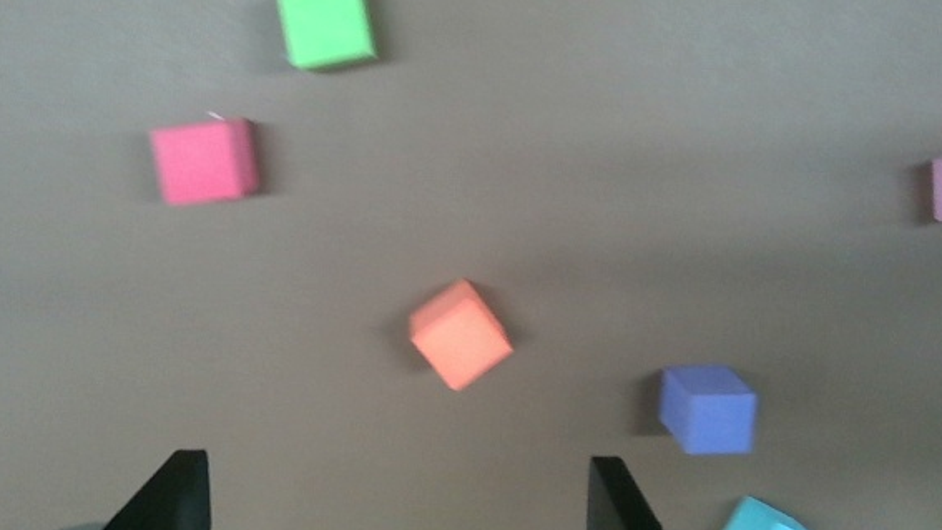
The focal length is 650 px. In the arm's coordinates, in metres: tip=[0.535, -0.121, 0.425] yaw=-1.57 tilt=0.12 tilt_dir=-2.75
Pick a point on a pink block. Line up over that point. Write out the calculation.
Pink block: pixel (205, 161)
Where the gripper would land: (407, 219)
Gap right in the image ≈ -0.158 m
Gap up in the image ≈ 0.060 m
Image right, in the arm's axes = (cos(yaw), sin(yaw)) = (cos(-1.57), sin(-1.57)) = (0.001, -1.000)
Image up, in the arm's axes = (-sin(yaw), cos(yaw)) = (1.000, 0.001)
Move = gap right · image right + gap up · image up = -0.158 · (0.001, -1.000) + 0.060 · (1.000, 0.001) = (0.060, 0.158) m
Goal = tip + move = (0.535, -0.121) + (0.060, 0.158) = (0.595, 0.037) m
Distance to move = √(0.060² + 0.158²) = 0.169 m
Lined up before moving (within 0.02 m)? 0.169 ≥ 0.02, so no
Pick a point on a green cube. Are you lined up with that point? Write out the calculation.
Green cube: pixel (323, 9)
Where the gripper would land: (407, 219)
Gap right in the image ≈ -0.059 m
Gap up in the image ≈ 0.173 m
Image right, in the arm's axes = (cos(yaw), sin(yaw)) = (cos(-1.57), sin(-1.57)) = (0.001, -1.000)
Image up, in the arm's axes = (-sin(yaw), cos(yaw)) = (1.000, 0.001)
Move = gap right · image right + gap up · image up = -0.059 · (0.001, -1.000) + 0.173 · (1.000, 0.001) = (0.173, 0.059) m
Goal = tip + move = (0.535, -0.121) + (0.173, 0.059) = (0.708, -0.062) m
Distance to move = √(0.173² + 0.059²) = 0.183 m
Lined up (within 0.02 m)? 0.183 ≥ 0.02, so no
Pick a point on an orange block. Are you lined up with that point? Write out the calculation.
Orange block: pixel (459, 336)
Where the gripper would land: (407, 219)
Gap right in the image ≈ 0.042 m
Gap up in the image ≈ -0.093 m
Image right, in the arm's axes = (cos(yaw), sin(yaw)) = (cos(-1.57), sin(-1.57)) = (0.001, -1.000)
Image up, in the arm's axes = (-sin(yaw), cos(yaw)) = (1.000, 0.001)
Move = gap right · image right + gap up · image up = 0.042 · (0.001, -1.000) + (-0.093) · (1.000, 0.001) = (-0.093, -0.042) m
Goal = tip + move = (0.535, -0.121) + (-0.093, -0.042) = (0.442, -0.163) m
Distance to move = √((-0.093)² + (-0.042)²) = 0.102 m
Lined up (within 0.02 m)? 0.102 ≥ 0.02, so no
